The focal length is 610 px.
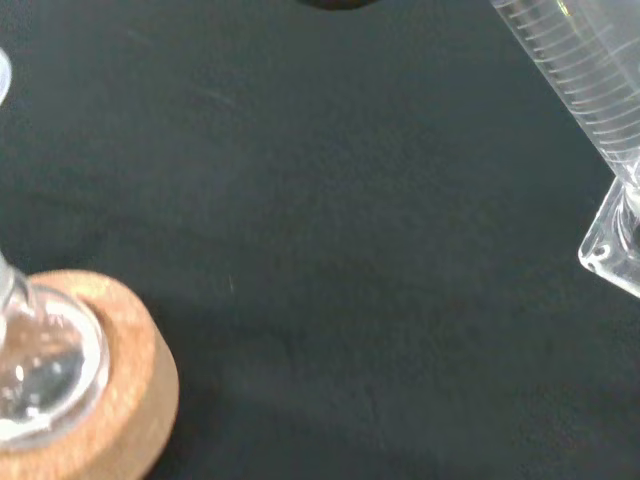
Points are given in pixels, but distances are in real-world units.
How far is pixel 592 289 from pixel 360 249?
93 millimetres

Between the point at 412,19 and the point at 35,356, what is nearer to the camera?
the point at 35,356

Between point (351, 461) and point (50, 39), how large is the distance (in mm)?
325

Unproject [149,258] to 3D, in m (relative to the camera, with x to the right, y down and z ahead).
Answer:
(-0.075, 0.008, 0.267)

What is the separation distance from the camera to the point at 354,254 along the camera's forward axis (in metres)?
0.260

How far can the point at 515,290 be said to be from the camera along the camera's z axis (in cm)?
24.3

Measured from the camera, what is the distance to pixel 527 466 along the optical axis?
0.200 metres

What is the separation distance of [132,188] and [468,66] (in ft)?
0.627

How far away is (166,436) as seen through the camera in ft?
0.695

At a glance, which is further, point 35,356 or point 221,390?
point 221,390

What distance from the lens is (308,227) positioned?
27.1 centimetres

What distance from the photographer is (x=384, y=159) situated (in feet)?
0.971

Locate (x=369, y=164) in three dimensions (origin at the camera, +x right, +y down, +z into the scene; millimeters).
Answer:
(23, -37, 295)

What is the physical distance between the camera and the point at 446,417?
8.35 inches

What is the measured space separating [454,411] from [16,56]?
1.091ft

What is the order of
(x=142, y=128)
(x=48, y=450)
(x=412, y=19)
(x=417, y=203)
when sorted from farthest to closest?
(x=412, y=19)
(x=142, y=128)
(x=417, y=203)
(x=48, y=450)

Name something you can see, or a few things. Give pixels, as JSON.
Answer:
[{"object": "cylinder", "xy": [585, 100]}]

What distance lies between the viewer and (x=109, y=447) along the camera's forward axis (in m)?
0.185
